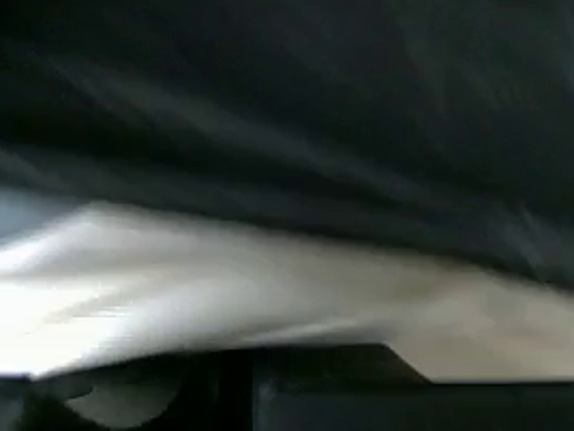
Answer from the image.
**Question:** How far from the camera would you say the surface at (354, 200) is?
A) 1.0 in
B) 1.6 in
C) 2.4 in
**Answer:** C) 2.4 in

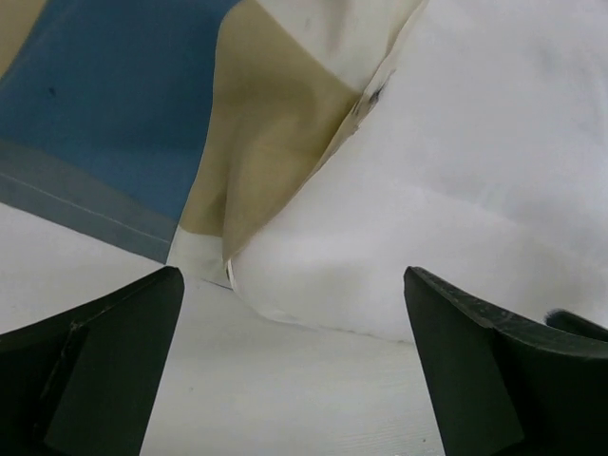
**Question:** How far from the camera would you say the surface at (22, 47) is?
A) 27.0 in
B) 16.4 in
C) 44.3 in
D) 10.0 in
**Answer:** D) 10.0 in

